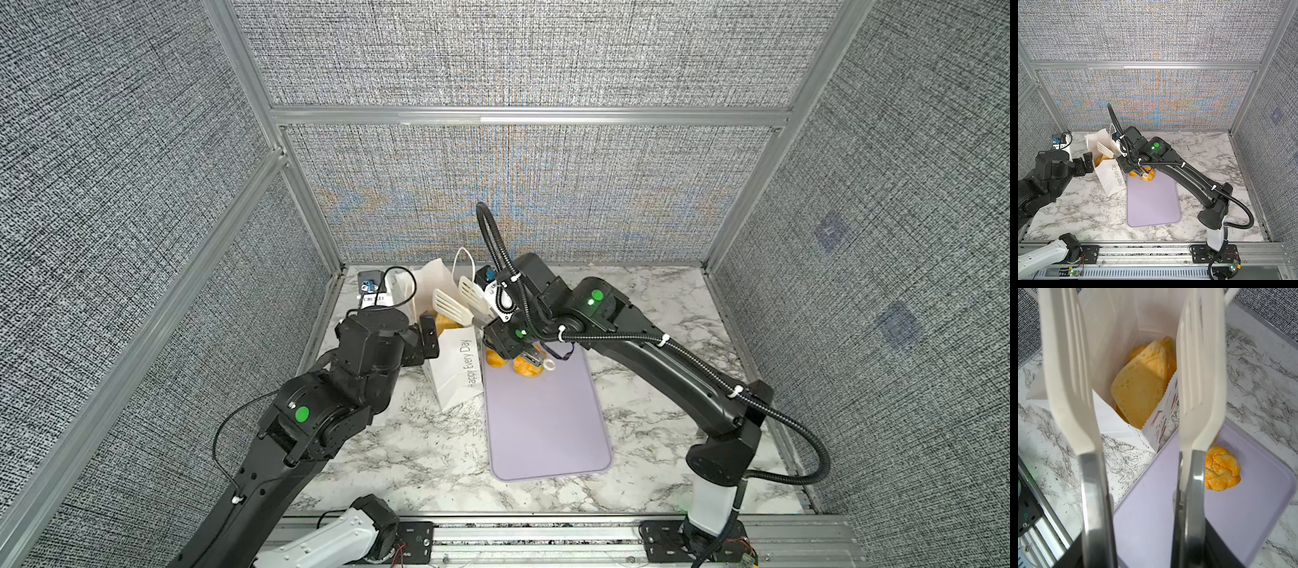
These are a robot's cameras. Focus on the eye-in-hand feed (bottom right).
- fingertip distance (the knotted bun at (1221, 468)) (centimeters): 26.9
